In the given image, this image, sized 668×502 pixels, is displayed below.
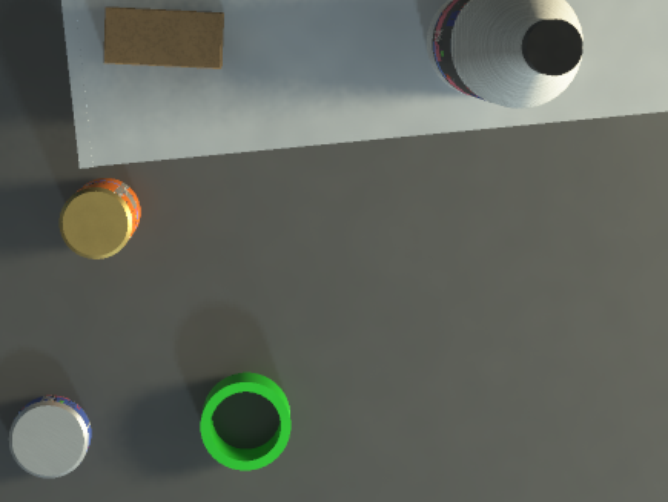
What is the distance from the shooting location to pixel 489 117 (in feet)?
3.706

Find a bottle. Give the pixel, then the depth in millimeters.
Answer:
(507, 43), 885 millimeters

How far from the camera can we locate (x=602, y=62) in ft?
3.699

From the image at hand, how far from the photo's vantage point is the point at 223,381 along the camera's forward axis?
173.5 cm

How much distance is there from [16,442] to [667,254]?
2.427 feet

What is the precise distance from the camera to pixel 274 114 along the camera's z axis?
1123mm

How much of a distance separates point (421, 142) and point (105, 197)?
0.353m

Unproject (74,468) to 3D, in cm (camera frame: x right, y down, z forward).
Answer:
(-28.0, 23.5, 172.4)

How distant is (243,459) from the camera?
1718 millimetres

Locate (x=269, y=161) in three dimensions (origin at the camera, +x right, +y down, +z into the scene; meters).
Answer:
(-0.070, -0.097, 1.717)

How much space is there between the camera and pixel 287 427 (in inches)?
67.31

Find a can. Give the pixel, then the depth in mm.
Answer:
[100, 218], 1608 mm

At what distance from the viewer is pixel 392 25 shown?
111.8cm

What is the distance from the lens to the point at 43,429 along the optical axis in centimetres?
171.2
